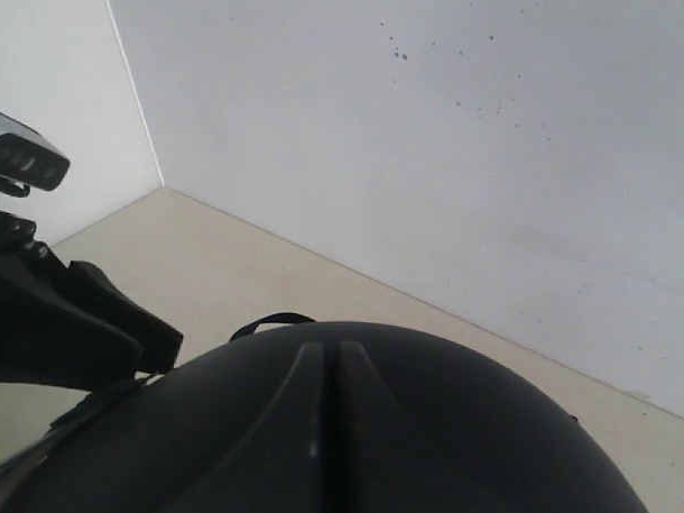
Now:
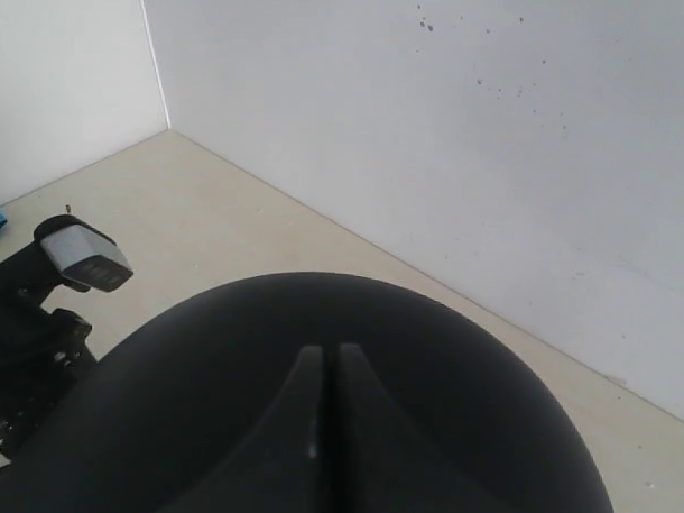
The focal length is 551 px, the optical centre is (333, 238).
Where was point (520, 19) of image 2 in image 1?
[491, 37]
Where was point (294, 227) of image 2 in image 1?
[292, 270]
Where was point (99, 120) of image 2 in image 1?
[92, 184]
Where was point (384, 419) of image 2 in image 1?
on the gripper
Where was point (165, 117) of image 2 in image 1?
[158, 175]
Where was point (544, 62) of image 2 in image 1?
[519, 76]
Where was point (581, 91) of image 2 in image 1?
[559, 100]
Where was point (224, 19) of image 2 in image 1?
[207, 73]
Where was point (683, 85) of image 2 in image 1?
[660, 82]
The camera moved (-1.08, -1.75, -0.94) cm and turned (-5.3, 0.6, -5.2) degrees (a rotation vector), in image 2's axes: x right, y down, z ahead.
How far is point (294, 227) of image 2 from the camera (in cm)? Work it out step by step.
Same point in image 1: (292, 270)
Lens distortion: small
With the camera's turn undone = (292, 270) rotated by (5.3, -0.6, 5.2) degrees = (286, 215)
Shift in y = 215 − 227 = -12 px
Pixels from centre = 215 − 238 = -23 px
Depth = (focal length × move down − pixels from centre × move ahead) / shift = (551 × (-1.75) − (-23) × (-0.94)) / (-12) = (-964.25 − 21.62) / (-12) = -985.87 / (-12) = 82.2 cm
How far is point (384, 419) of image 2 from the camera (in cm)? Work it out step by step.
Same point in image 1: it moves with the camera, so can't triangulate
Depth ≈ 8.6 cm
